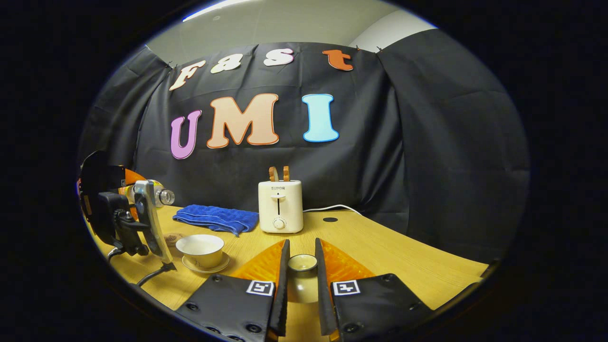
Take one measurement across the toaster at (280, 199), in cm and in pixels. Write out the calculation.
True size: about 12.9 cm
Opposite edges: (258, 201), (302, 199)
Size in pixels = sqrt((302 - 258)^2 + (201 - 199)^2) = 44 px
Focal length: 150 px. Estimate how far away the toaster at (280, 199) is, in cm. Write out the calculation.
Depth = focal length * true size / size in pixels = 150 * 12.9 / 44 = 44.0 cm
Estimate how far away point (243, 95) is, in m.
0.72
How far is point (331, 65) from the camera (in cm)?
78.8
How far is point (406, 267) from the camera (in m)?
0.18
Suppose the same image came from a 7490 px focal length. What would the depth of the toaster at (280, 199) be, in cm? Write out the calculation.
Depth = focal length * true size / size in pixels = 7490 * 12.9 / 44 = 2195.9 cm
